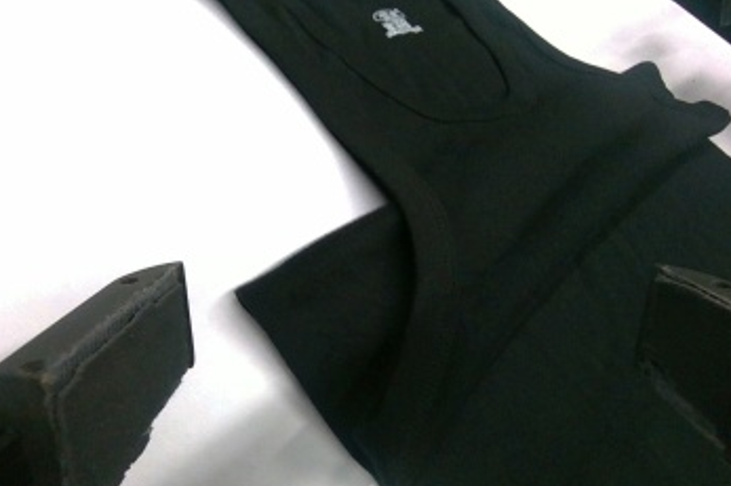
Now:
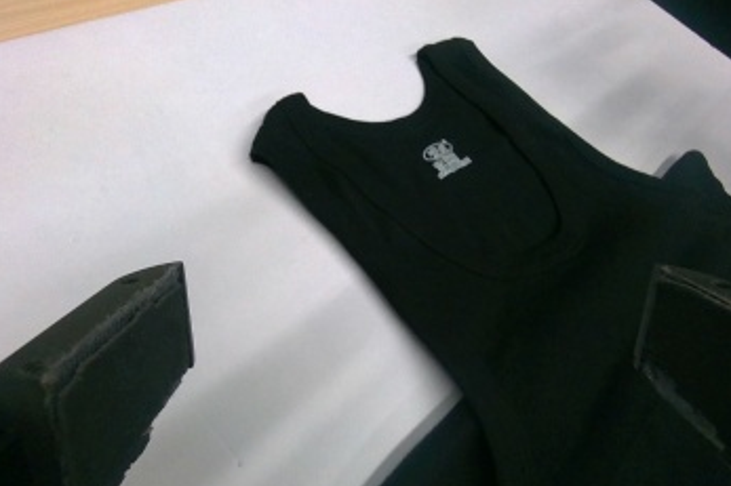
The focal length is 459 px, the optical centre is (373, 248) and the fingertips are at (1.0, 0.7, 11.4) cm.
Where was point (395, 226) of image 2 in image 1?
[336, 61]
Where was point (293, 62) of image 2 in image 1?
out of view
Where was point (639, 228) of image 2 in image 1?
[586, 108]
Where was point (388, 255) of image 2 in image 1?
[325, 80]
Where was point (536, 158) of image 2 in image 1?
[489, 40]
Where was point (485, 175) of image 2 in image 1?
[435, 43]
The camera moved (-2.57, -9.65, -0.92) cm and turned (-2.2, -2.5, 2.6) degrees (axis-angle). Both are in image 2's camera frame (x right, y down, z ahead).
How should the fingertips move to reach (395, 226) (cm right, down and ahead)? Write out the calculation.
Match in image 1: (336, 61)
Lens distortion: small
Corrected for the turn = (336, 61) rotated by (2.2, 2.5, -2.6) degrees = (347, 42)
Disparity in y = 42 - 226 = -184 px
Pixels from centre = 42 - 248 = -206 px
Depth = (focal length * move down - pixels from centre * move ahead) / disparity = (459 * (-9.65) - (-206) * (-0.92)) / (-184) = (-4429.35 - 189.52) / (-184) = -4618.87 / (-184) = 25.1 cm
Right of the camera = (x - centre x) * depth / focal length = (395 - 373) * 25.1 / 459 = 1.2 cm
Down from the camera = (y - centre y) * depth / focal length = (226 - 248) * 25.1 / 459 = -1.2 cm
From the fingertips = (right, down, depth) - fingertips = (1.2, -1.2, 25.1) - (1.0, 0.7, 11.4) = (0.2, -1.9, 13.7) cm
If I closed now, would that point be between the fingertips? no
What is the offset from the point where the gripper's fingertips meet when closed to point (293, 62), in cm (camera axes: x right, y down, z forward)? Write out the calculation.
Match in image 1: out of view, so can't triangulate
Estimated depth: about 29.8 cm
Right of the camera = (x - centre x) * depth / focal length = (293 - 373) * 29.8 / 459 = -5.2 cm
Down from the camera = (y - centre y) * depth / focal length = (62 - 248) * 29.8 / 459 = -12.1 cm
From the fingertips = (right, down, depth) - fingertips = (-5.2, -12.1, 29.8) - (1.0, 0.7, 11.4) = (-6.2, -12.8, 18.4) cm
If I closed now, would that point be between the fingertips? no
